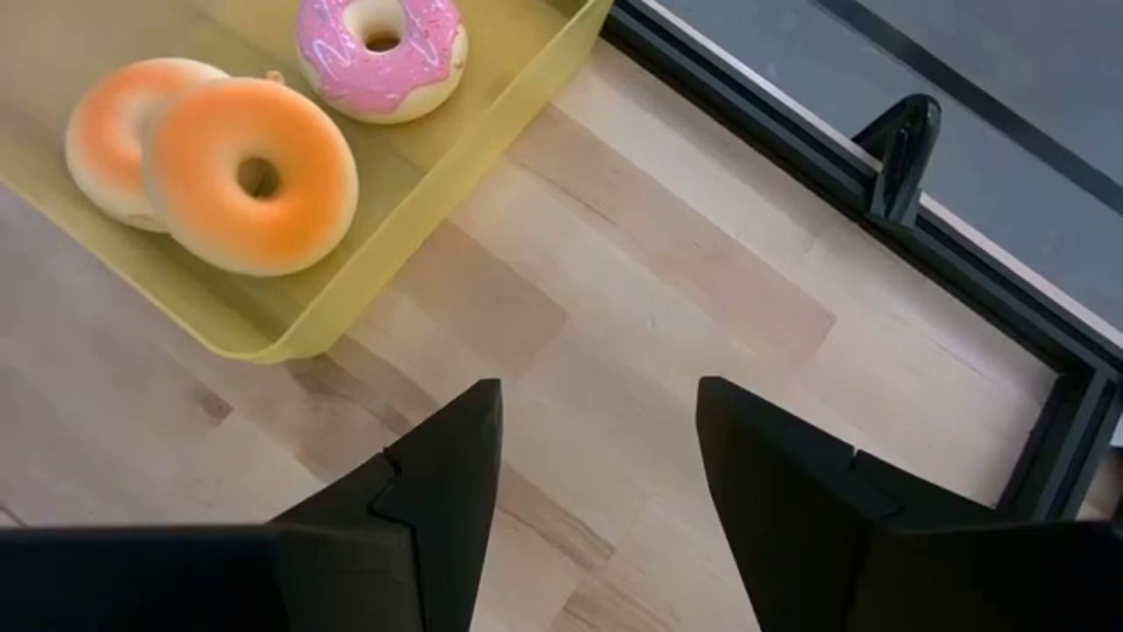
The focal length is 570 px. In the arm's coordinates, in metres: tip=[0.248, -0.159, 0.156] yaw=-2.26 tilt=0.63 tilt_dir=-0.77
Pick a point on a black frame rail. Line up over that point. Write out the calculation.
Black frame rail: pixel (871, 193)
Where the gripper would land: (563, 444)
Offset right in the image ≈ 0.164 m
Offset up in the image ≈ 0.130 m
Image right, in the arm's axes = (cos(yaw), sin(yaw)) = (cos(-2.26), sin(-2.26)) = (-0.636, -0.772)
Image up, in the arm's axes = (-sin(yaw), cos(yaw)) = (0.772, -0.636)
Move = offset right × image right + offset up × image up = 0.164 × (-0.636, -0.772) + 0.130 × (0.772, -0.636) = (-0.004, -0.209) m
New position = tip + move = (0.248, -0.159) + (-0.004, -0.209) = (0.244, -0.368) m
Distance to move = √((-0.004)² + (-0.209)²) = 0.209 m
Lined up before moving (within 0.02 m)? 0.209 ≥ 0.02, so no
